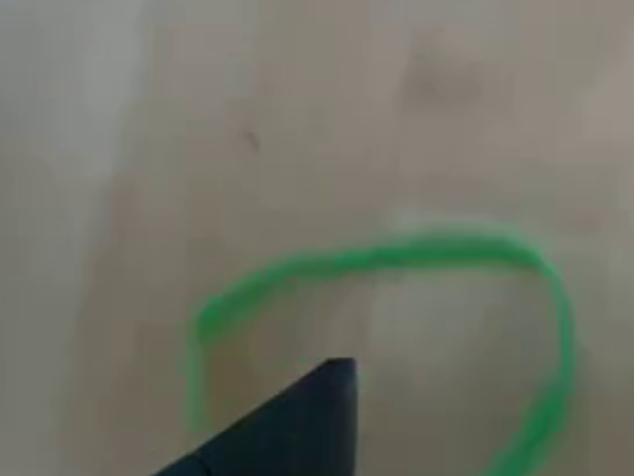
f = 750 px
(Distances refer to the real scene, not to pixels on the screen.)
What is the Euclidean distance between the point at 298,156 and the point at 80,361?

1.9 in

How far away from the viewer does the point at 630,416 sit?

4.2 in

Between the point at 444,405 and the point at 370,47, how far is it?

2.3 in

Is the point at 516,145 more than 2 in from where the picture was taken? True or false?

true

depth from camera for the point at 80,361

5.1 in

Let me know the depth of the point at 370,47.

4.9 in

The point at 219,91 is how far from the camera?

5.1 in

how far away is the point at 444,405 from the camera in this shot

4.5 in

